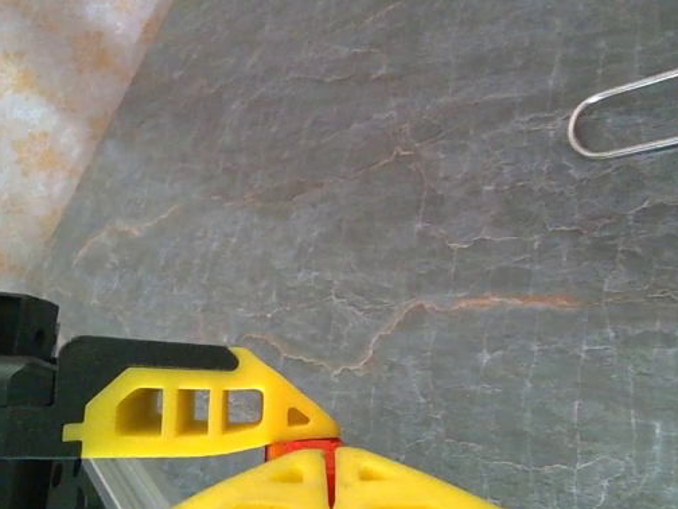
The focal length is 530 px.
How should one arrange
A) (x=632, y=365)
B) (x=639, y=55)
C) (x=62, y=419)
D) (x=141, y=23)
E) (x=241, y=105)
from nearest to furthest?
(x=62, y=419) → (x=632, y=365) → (x=639, y=55) → (x=241, y=105) → (x=141, y=23)

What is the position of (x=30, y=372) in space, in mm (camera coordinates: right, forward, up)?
(-64, 106, -24)

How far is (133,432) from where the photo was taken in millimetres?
114

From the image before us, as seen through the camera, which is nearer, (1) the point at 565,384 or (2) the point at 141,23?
(1) the point at 565,384

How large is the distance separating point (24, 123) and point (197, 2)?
0.831ft

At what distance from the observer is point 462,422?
0.219 meters

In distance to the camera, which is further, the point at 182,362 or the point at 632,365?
the point at 632,365

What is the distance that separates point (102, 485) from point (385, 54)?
0.341 metres

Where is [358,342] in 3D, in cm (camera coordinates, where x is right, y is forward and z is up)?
(1.0, 26.9, -4.5)

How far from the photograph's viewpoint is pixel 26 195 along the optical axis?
2.109ft

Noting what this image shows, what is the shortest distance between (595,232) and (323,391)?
14.9 centimetres

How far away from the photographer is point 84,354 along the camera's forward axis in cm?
11.1

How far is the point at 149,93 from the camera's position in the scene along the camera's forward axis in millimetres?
566

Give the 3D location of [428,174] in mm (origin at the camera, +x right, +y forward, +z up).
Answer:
(47, 281, 42)

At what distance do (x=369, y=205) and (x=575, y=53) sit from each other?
0.412 feet

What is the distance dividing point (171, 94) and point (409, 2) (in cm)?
28.1

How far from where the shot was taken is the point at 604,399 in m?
0.189

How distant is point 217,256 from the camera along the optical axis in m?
0.376

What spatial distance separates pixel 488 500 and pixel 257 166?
0.271 metres

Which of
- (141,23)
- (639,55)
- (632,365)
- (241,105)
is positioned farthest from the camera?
(141,23)

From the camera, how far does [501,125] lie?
0.862 feet

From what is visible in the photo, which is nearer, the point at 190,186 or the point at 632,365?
the point at 632,365

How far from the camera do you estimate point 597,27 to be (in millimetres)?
249
